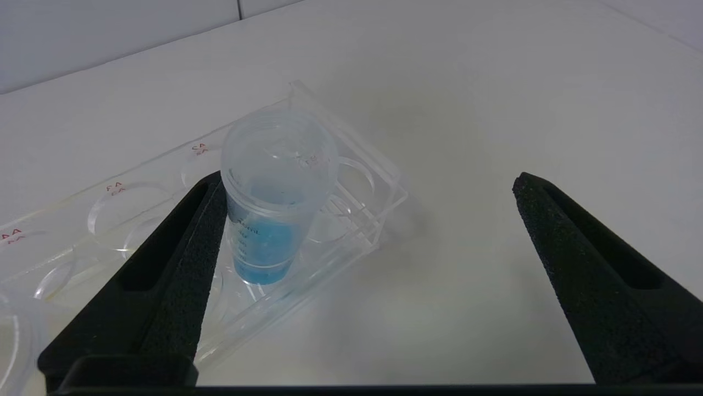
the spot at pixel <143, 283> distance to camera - 2.9 inches
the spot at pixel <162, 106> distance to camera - 10.7 inches
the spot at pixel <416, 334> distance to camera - 7.8 inches
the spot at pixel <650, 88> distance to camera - 14.5 inches
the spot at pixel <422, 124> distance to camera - 11.6 inches
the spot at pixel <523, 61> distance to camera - 14.5 inches
